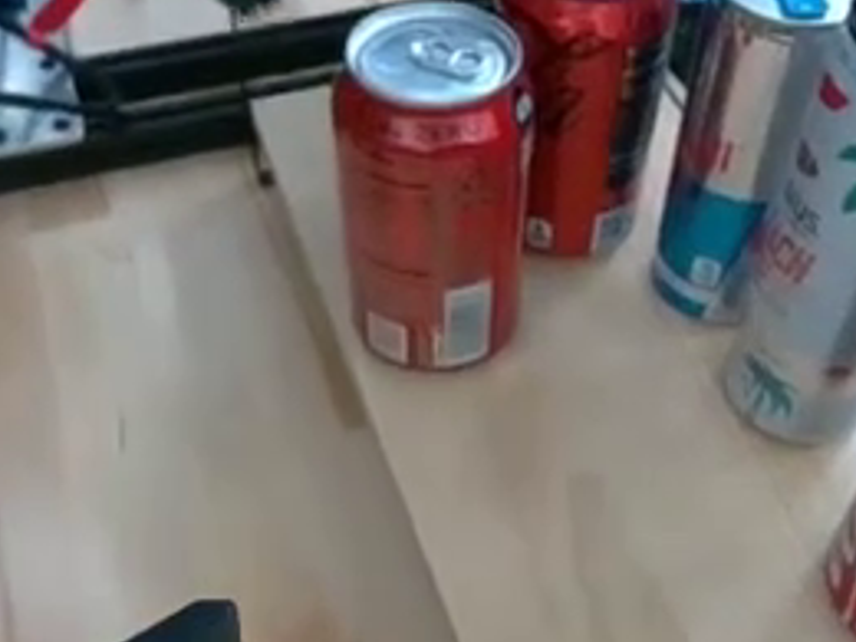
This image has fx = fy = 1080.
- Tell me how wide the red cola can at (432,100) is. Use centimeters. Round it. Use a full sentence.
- Measured across, the red cola can at (432,100) comes to 6 cm.
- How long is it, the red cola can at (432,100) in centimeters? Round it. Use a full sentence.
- From one end to the other, the red cola can at (432,100) is roughly 13 cm.
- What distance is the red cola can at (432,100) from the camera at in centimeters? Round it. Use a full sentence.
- Judging by eye, the red cola can at (432,100) is 32 cm from the camera.
